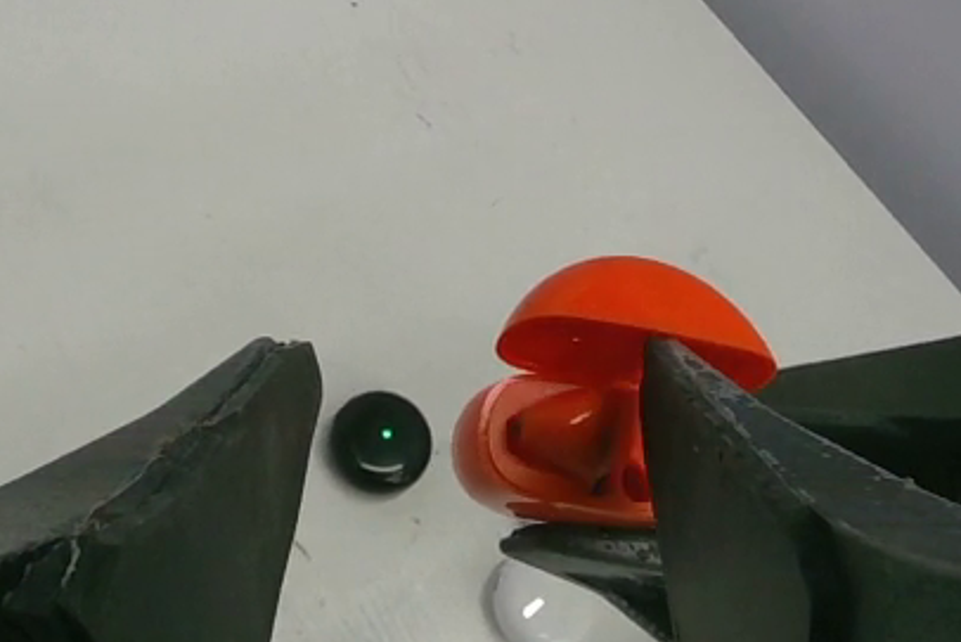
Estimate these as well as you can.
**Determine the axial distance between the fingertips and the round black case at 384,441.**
About 12.0 cm, forward only.

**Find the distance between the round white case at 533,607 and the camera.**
Roughly 41.0 cm.

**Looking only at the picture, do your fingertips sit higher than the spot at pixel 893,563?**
Yes.

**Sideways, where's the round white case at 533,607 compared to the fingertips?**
2.7 cm right, more or less.

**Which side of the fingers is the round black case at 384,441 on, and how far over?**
Roughly 4.0 cm left for the round black case at 384,441.

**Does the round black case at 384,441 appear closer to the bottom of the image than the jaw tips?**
Yes.

